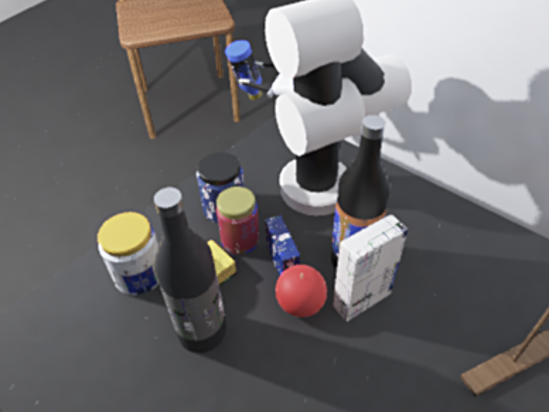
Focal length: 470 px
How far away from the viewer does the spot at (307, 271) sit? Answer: approx. 73.0 cm
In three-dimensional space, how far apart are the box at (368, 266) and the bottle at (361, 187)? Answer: approx. 11.1 cm
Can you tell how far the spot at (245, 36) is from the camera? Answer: approx. 261.2 cm
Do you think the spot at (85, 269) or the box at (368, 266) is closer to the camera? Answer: the box at (368, 266)
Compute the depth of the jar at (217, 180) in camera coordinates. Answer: approx. 80.4 cm
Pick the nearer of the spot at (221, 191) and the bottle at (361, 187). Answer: the bottle at (361, 187)
